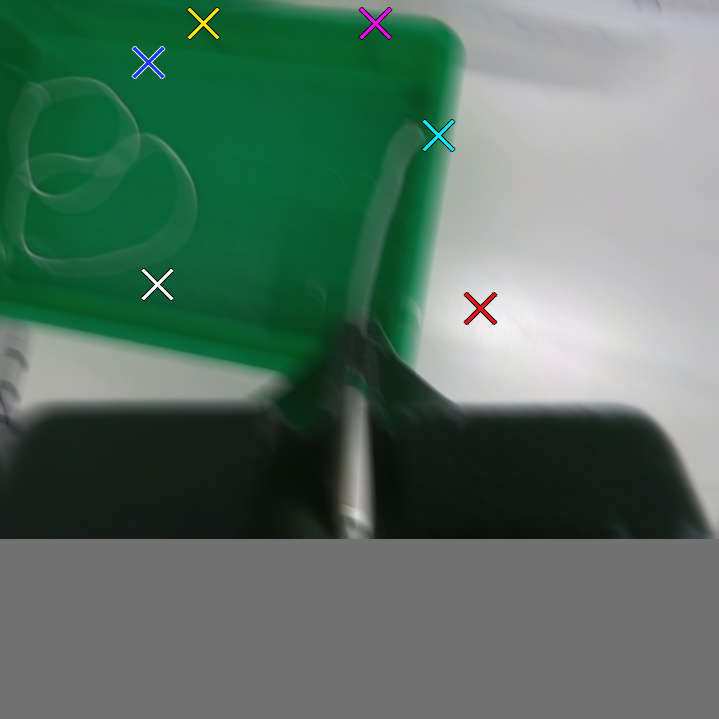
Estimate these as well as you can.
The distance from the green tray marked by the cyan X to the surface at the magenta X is 9.0 centimeters.
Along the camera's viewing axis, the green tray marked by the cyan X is 28.5 centimeters out.
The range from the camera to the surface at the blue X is 37.1 centimeters.
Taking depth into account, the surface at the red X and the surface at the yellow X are 29.4 centimeters apart.
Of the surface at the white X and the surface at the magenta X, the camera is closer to the surface at the magenta X.
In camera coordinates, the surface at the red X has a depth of 33.7 centimeters.
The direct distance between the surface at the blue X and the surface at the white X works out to 19.0 centimeters.
